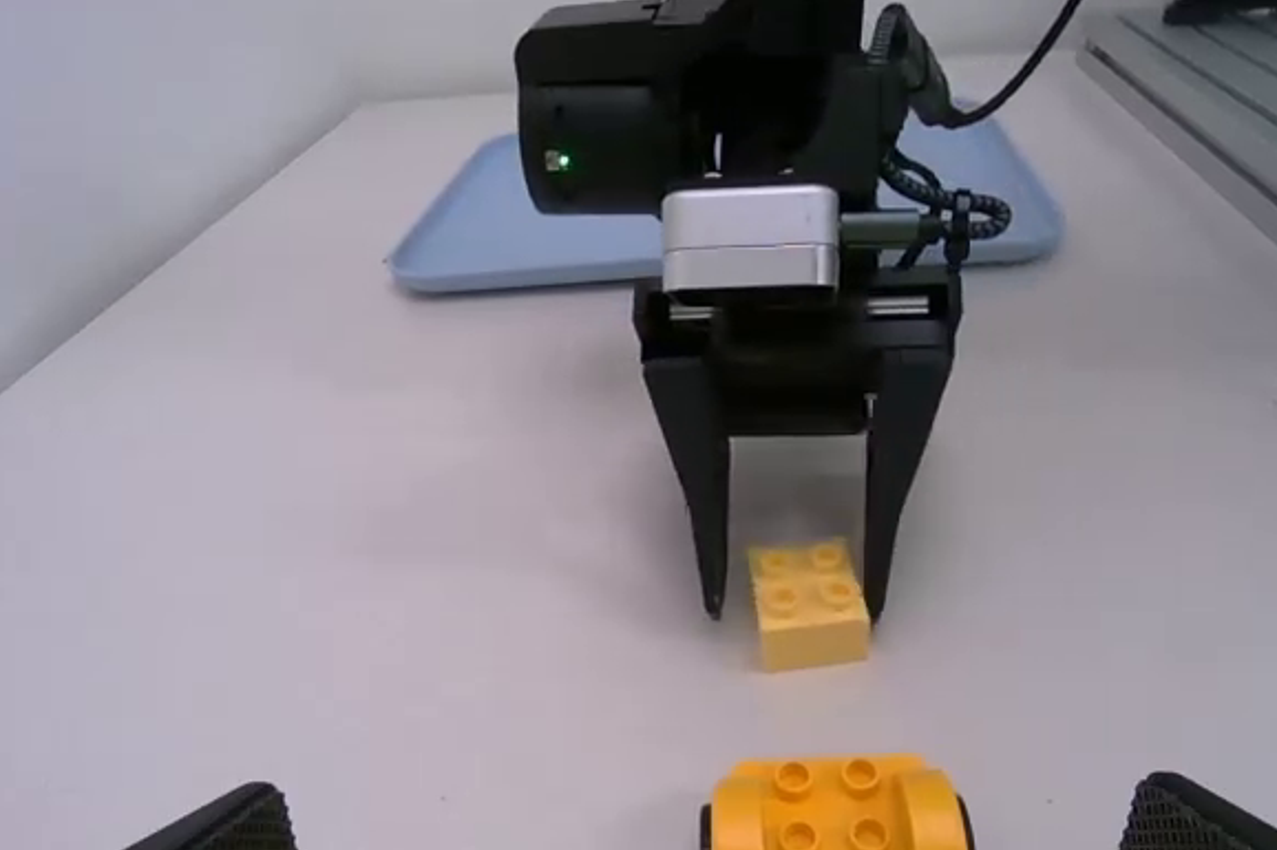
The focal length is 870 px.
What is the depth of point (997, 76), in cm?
74.6
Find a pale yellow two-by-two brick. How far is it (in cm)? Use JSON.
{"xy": [811, 617], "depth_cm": 25.5}
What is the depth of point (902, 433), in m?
0.247
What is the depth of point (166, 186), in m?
0.602
